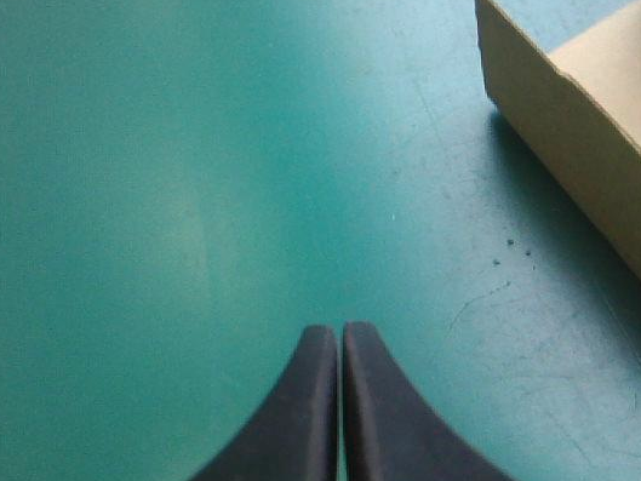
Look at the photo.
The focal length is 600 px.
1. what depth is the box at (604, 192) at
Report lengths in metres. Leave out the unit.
0.259
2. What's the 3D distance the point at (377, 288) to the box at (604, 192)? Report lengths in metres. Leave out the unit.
0.121
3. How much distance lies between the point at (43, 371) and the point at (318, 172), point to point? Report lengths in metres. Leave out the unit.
0.201
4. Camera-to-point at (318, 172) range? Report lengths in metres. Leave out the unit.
0.359
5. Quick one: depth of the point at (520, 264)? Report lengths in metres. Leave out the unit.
0.305
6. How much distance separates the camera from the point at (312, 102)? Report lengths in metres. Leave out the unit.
0.379
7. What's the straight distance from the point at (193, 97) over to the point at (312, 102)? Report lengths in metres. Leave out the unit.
0.087
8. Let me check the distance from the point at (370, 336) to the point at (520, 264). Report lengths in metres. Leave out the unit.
0.216
